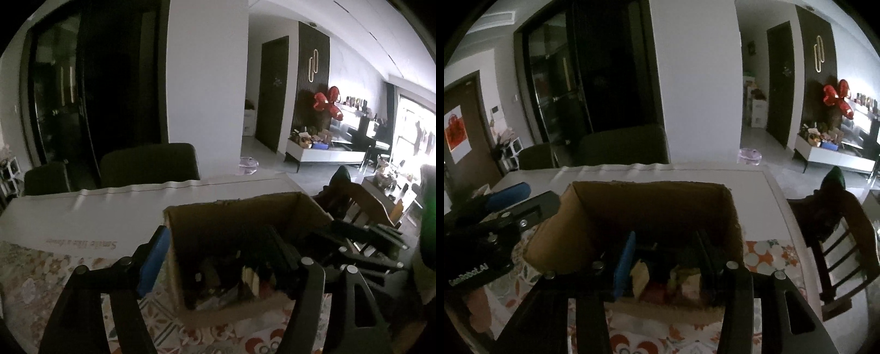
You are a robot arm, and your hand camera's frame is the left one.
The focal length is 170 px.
Input: nearer the camera? the white sheet seen at (89, 215) or the open cardboard box seen at (232, 213)
A) the white sheet B) the open cardboard box
Output: B)
Input: nearer the camera? the spot at pixel (258, 116) or the spot at pixel (221, 201)
A) the spot at pixel (258, 116) B) the spot at pixel (221, 201)
Output: B)
Input: nearer the camera? the spot at pixel (188, 159) or the spot at pixel (357, 158)
A) the spot at pixel (188, 159) B) the spot at pixel (357, 158)
Output: A)
Input: nearer the camera? the spot at pixel (351, 194) or the spot at pixel (313, 276)
A) the spot at pixel (351, 194) B) the spot at pixel (313, 276)
Output: B)
Input: Estimate the camera's range to the spot at pixel (264, 47).
A) 0.523 m B) 0.247 m C) 1.106 m D) 2.338 m
Output: D)
